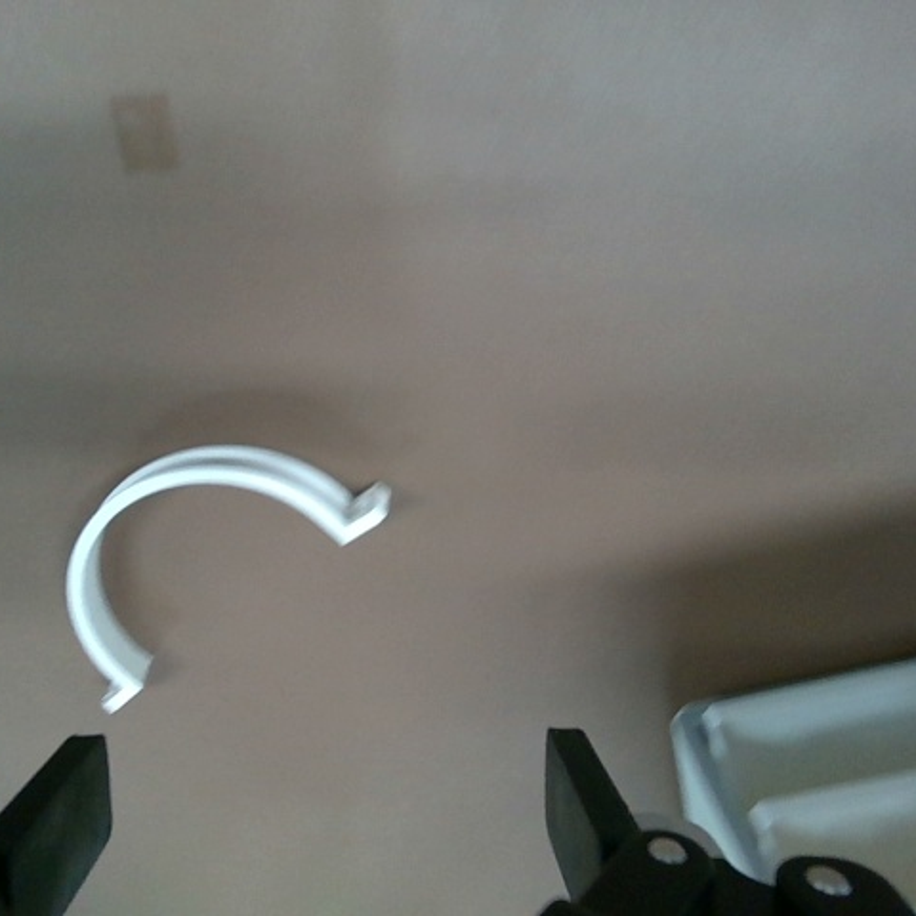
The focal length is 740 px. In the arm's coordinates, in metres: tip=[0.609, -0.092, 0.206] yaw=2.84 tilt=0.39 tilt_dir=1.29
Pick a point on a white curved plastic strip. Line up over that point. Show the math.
White curved plastic strip: pixel (344, 514)
Spot straight below the gripper: (350, 393)
Gap right in the image ~ -0.004 m
Gap up in the image ~ -0.058 m
Image right, in the arm's axes = (cos(yaw), sin(yaw)) = (cos(2.84), sin(2.84)) = (-0.955, 0.297)
Image up, in the arm's axes = (-sin(yaw), cos(yaw)) = (-0.297, -0.955)
Move = gap right * image right + gap up * image up = -0.004 * (-0.955, 0.297) + (-0.058) * (-0.297, -0.955) = (0.021, 0.054) m
Goal = tip + move = (0.609, -0.092) + (0.021, 0.054) = (0.630, -0.038) m
Length of the move = sqrt(0.021**2 + 0.054**2) = 0.058 m
Lined up before the move (within 0.02 m)? 0.058 >= 0.02, so no
